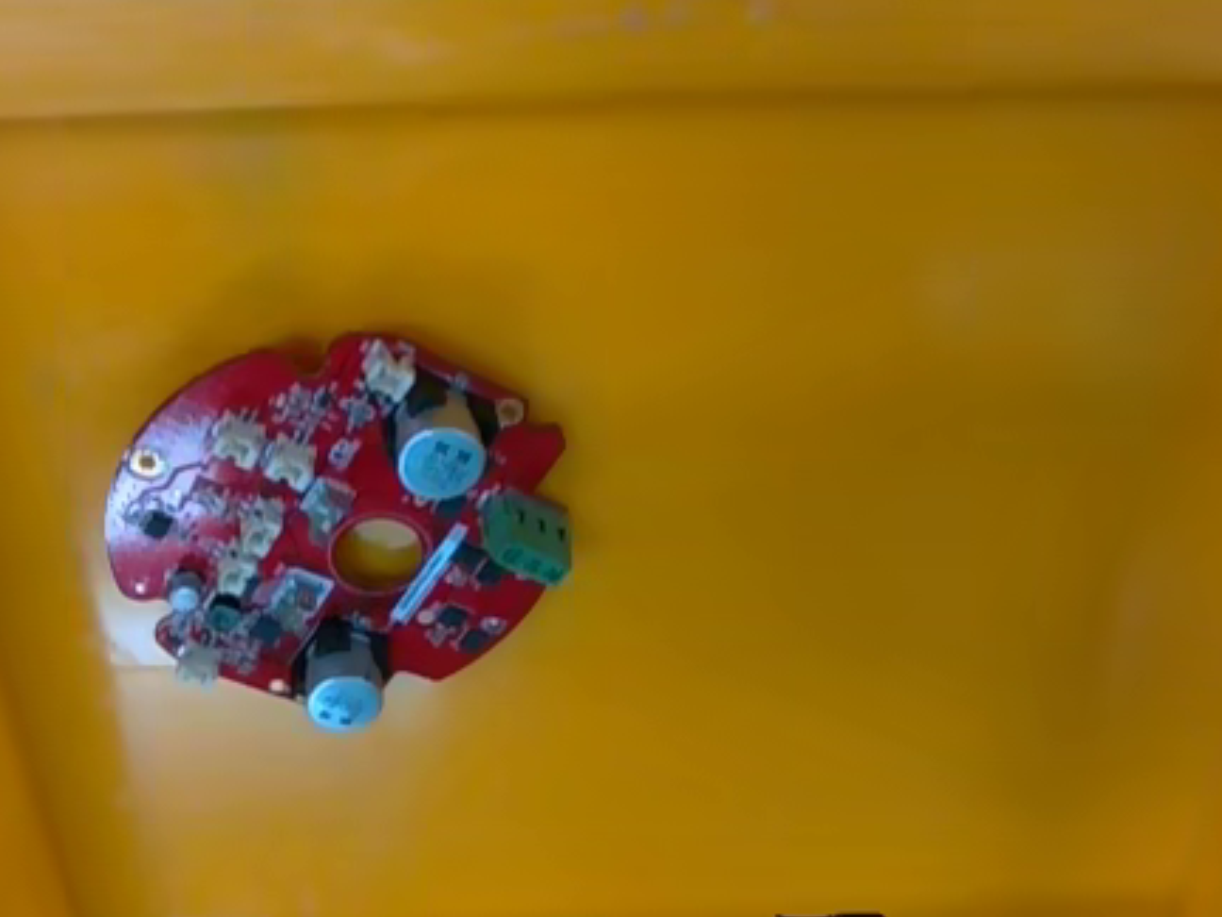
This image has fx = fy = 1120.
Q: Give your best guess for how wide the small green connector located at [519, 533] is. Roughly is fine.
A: 19 millimeters
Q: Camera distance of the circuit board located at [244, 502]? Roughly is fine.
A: 216 millimeters
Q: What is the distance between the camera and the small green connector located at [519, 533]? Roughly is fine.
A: 220 millimeters
